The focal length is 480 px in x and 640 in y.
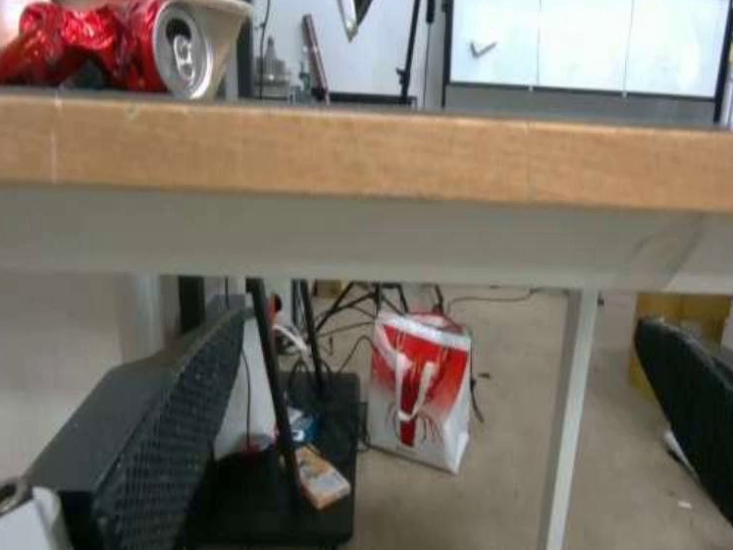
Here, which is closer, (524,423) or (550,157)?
(550,157)

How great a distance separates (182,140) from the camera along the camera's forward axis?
167mm

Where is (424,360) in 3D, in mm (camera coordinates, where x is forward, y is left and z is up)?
(1355, -167, -187)

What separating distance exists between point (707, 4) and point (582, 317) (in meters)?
2.505

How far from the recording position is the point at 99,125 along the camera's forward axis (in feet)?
0.546

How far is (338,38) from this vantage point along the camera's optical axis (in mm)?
2784

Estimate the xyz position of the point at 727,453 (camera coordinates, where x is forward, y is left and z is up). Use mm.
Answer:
(84, -68, -25)

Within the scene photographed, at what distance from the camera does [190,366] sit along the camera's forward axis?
9.4cm

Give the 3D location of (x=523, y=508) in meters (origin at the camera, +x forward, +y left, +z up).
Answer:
(1.250, -0.428, -0.477)

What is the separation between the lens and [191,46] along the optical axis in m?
0.373

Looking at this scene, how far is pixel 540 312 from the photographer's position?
264.9 centimetres

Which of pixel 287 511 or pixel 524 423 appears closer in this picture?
pixel 287 511

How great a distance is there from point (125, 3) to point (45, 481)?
39.8 centimetres

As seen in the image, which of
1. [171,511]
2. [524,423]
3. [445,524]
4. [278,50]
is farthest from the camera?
[278,50]

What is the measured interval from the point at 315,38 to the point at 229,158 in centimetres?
276.7

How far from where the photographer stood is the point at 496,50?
252.6 centimetres

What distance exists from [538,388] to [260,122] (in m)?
1.880

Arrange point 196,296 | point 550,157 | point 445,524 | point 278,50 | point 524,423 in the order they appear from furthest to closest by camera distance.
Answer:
point 278,50, point 524,423, point 445,524, point 196,296, point 550,157

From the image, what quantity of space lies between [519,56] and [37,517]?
2758mm

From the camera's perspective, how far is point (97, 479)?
68 mm

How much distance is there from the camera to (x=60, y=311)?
901mm

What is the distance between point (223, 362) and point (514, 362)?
208.2 cm

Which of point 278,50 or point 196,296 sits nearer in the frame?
point 196,296
